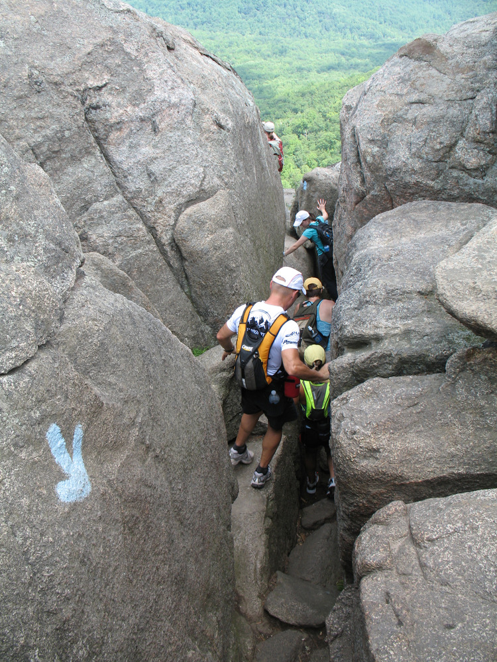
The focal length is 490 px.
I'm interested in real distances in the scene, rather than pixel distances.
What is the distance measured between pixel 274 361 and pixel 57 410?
9.12 ft

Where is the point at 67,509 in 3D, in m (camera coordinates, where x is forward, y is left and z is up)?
(2.53, 0.94, -0.93)

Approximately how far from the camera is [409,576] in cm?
262

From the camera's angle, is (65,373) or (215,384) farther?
(215,384)

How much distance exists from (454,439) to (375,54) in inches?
1276

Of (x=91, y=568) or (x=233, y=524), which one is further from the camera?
(x=233, y=524)

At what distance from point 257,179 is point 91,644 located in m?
7.72

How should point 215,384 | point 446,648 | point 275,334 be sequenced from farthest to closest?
point 215,384 > point 275,334 > point 446,648

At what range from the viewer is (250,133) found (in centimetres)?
869

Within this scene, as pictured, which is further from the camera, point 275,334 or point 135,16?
point 135,16

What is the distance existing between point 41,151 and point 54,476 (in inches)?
189

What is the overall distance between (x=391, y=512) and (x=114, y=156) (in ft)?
17.9

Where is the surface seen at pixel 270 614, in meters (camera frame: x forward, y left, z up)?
(4.41, -0.19, -2.56)

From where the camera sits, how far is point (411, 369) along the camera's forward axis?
4.06 meters

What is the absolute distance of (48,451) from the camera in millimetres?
2535

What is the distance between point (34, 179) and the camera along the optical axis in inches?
128

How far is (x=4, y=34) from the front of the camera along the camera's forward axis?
572 cm

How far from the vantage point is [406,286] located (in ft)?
14.8

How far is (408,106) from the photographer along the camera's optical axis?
6.29 meters

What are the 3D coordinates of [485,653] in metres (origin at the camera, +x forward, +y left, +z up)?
(2.18, -1.06, -1.44)

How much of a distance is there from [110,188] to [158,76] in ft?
5.61

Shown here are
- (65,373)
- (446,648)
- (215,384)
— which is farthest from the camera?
(215,384)

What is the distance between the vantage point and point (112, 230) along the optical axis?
647 cm
